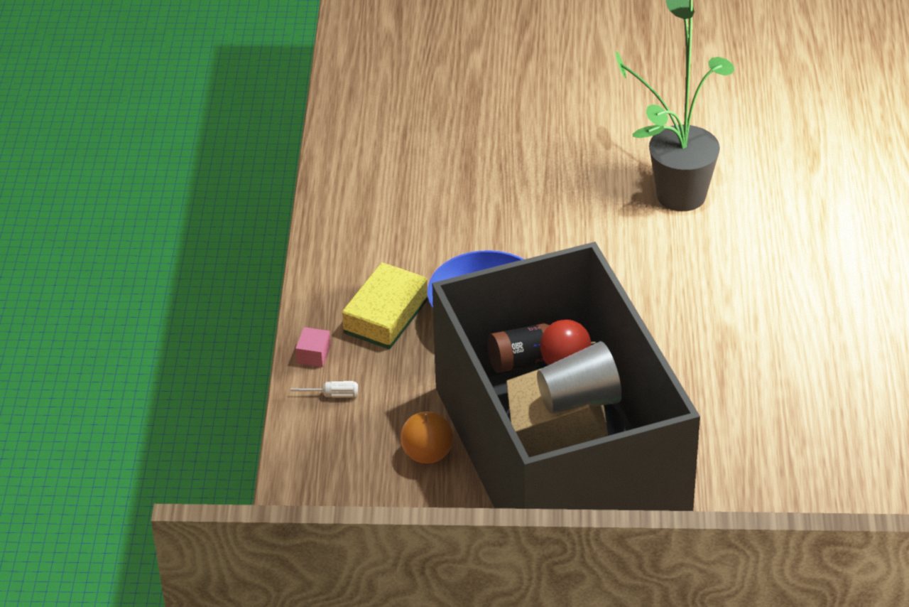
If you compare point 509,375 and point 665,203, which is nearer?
point 509,375

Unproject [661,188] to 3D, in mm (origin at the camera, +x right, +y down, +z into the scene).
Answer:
(264, -146, 2995)

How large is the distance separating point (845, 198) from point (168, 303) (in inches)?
49.22

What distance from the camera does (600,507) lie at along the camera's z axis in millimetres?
2553

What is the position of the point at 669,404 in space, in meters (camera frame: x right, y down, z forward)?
(0.235, 0.111, 2.577)

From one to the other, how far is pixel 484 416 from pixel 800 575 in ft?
1.981

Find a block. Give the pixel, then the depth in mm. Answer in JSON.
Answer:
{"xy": [313, 347], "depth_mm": 2806}

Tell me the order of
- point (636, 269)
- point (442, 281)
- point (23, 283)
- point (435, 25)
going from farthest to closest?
point (23, 283) > point (435, 25) > point (636, 269) > point (442, 281)

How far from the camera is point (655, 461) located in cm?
253.3

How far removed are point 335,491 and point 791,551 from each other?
2.513 feet

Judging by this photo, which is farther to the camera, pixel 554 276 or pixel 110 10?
pixel 110 10

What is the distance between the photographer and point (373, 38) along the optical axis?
3293 millimetres

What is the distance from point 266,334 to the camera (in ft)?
12.300

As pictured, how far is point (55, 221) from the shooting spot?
3.960m

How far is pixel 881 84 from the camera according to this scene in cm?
319.3

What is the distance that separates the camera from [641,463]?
8.289 feet

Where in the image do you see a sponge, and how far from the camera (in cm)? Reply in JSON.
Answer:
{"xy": [385, 305], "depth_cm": 283.8}

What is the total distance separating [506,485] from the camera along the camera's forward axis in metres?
2.564

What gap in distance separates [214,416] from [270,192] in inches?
20.87
